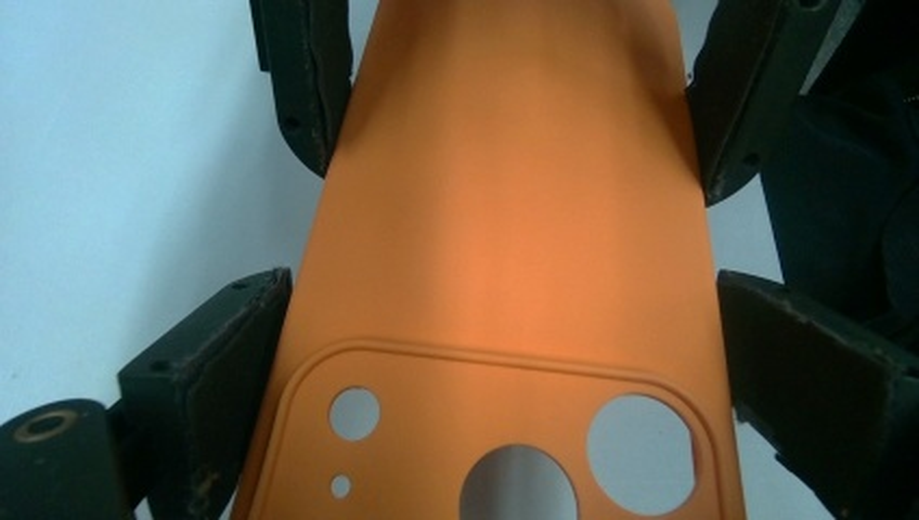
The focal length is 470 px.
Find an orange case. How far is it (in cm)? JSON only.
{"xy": [506, 291], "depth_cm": 8.0}
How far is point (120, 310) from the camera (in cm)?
15.9
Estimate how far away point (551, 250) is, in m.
0.084
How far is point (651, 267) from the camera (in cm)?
8.4
